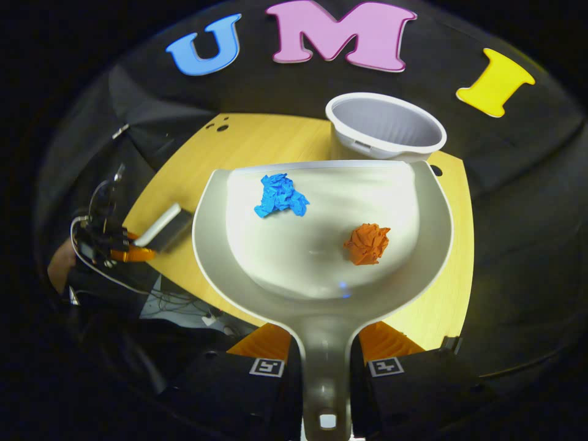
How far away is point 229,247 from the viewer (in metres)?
0.166

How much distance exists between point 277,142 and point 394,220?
1.414 ft

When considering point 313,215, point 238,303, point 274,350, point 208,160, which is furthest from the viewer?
point 208,160

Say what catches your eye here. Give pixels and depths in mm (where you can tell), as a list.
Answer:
- worktop (458,256): 275 mm
- garbage bin (386,125)
- dustpan (323,245): 157 mm

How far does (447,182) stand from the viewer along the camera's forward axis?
14.05 inches

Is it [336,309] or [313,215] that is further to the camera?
[313,215]

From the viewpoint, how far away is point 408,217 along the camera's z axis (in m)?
0.147

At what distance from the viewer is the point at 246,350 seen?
0.267ft

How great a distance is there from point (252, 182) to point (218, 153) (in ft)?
1.298

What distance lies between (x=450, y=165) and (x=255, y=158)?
51.6 cm

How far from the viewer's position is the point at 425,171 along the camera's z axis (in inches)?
5.46

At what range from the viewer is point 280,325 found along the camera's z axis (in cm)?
10.3

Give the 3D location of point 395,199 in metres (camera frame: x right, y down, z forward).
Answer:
(0.089, -0.022, 0.155)

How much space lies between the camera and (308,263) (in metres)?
0.153

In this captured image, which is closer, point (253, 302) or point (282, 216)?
point (253, 302)

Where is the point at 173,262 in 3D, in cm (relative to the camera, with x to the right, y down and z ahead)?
(-26.8, 9.9, 36.0)

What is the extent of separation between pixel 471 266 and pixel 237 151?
25.03 inches

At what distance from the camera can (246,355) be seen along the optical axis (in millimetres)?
76
